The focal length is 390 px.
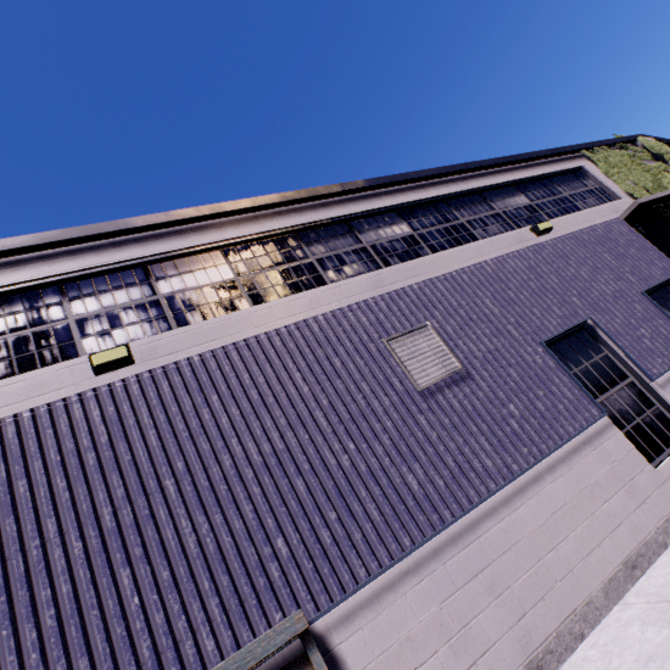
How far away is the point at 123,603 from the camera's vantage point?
360 centimetres

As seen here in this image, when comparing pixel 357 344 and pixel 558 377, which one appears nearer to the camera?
pixel 357 344

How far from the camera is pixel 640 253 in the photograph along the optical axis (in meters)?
9.54

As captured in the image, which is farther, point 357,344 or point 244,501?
point 357,344

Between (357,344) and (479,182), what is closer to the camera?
(357,344)

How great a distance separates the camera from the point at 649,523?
5.44 metres

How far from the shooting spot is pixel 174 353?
5257 millimetres

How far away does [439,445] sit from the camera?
5.39 m

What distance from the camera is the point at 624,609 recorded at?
4.50 m

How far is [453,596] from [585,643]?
1.57 metres

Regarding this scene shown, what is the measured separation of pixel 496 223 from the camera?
30.0ft

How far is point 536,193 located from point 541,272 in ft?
10.9

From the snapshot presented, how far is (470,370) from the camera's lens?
20.6 ft

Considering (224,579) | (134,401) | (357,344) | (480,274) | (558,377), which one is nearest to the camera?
(224,579)

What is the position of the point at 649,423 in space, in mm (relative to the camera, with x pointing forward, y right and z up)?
(6723, 5360, -1520)

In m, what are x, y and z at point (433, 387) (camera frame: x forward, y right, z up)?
(5.92, 1.48, -0.81)

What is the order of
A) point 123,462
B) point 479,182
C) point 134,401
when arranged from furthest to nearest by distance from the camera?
point 479,182 → point 134,401 → point 123,462

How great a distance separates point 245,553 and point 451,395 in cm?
360

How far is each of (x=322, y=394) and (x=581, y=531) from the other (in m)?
3.90

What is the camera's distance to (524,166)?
10765mm

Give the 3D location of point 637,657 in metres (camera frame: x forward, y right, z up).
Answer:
(3.67, 2.90, -3.10)

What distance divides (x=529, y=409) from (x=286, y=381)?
3.80 meters

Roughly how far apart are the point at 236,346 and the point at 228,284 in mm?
1316
